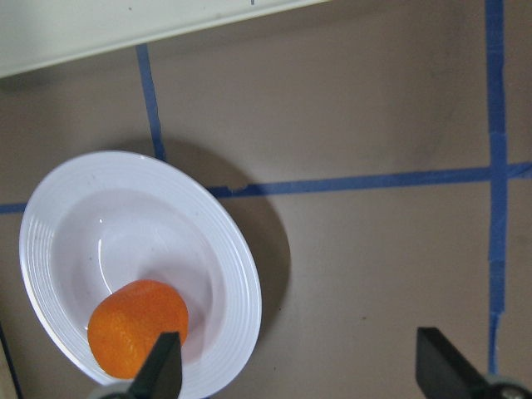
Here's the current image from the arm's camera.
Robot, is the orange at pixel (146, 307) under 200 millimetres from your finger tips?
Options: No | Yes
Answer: Yes
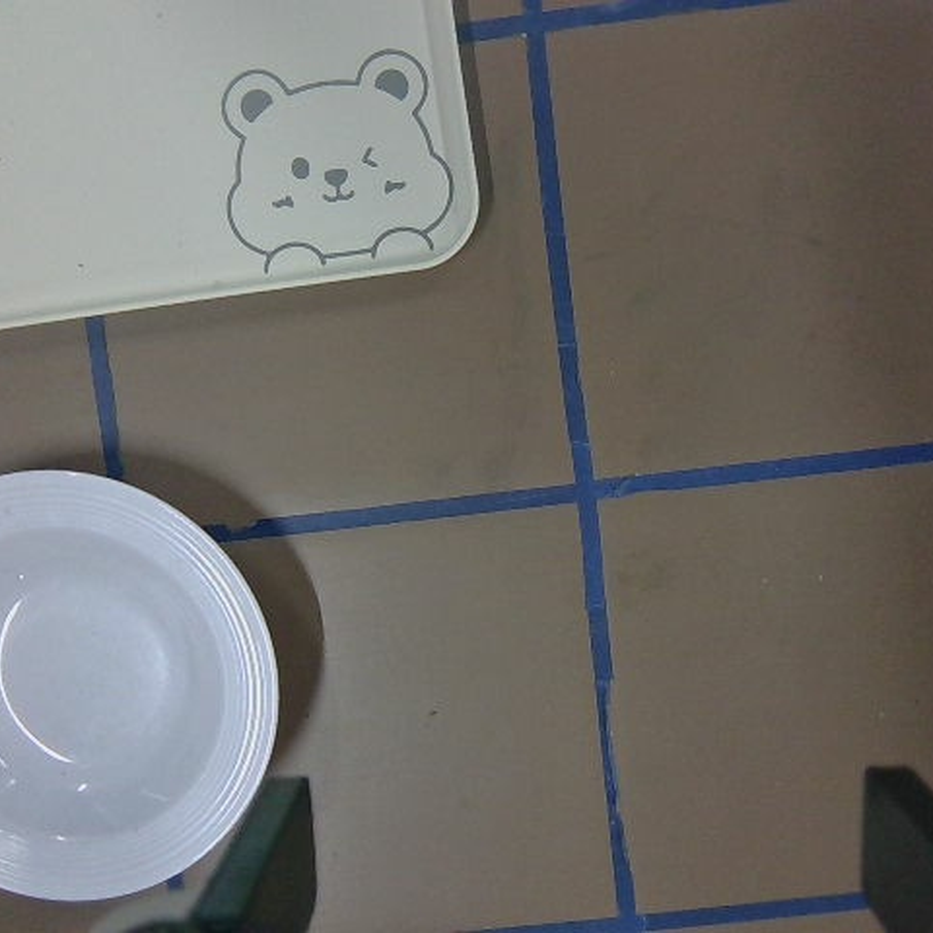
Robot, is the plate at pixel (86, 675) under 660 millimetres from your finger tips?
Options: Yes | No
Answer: Yes
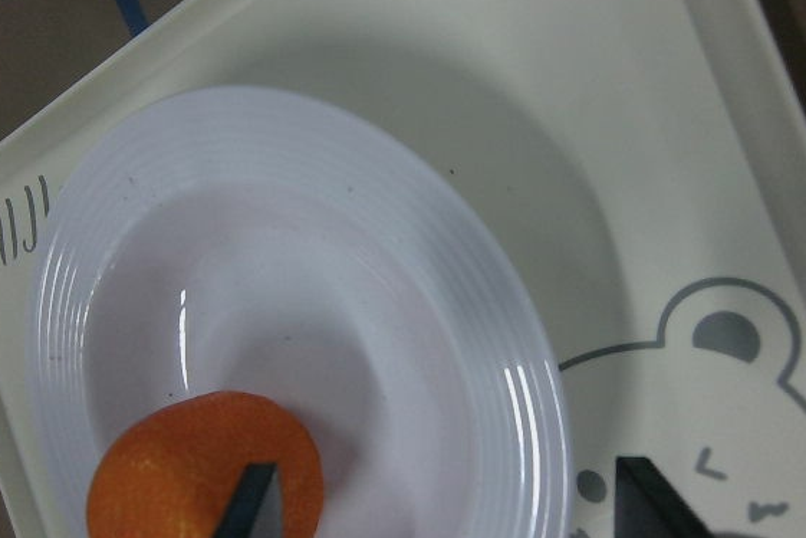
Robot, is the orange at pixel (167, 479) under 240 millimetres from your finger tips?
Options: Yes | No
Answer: Yes
